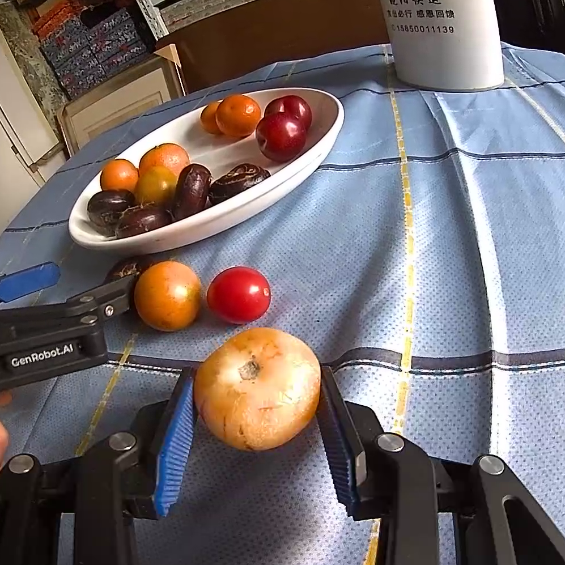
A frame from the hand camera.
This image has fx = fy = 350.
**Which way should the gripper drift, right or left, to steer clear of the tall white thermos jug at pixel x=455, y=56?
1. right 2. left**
2. left

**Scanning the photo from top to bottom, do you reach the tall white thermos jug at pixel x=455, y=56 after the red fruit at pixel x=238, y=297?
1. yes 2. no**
2. no

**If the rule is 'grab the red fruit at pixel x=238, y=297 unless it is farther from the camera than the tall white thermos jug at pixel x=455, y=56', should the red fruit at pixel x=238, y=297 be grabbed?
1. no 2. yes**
2. yes

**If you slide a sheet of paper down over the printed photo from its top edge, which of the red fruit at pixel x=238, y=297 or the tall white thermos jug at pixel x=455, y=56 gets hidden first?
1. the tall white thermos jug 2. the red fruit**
1. the tall white thermos jug

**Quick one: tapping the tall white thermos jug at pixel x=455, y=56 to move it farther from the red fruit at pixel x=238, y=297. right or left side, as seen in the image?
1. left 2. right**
1. left

